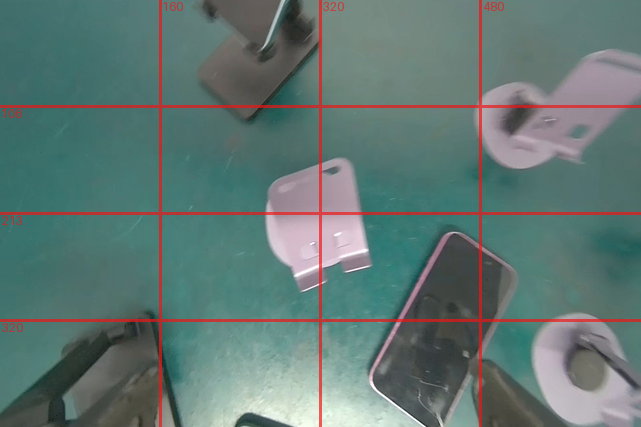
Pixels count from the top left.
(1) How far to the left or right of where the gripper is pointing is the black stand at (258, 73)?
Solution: For the fingers to line up with the black stand at (258, 73), the hand should shift 50 mm left.
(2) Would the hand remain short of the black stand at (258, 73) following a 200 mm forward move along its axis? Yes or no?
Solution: Yes
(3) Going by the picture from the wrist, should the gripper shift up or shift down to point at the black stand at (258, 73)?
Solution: Pointing the TCP at the black stand at (258, 73) means moving it in the image up.
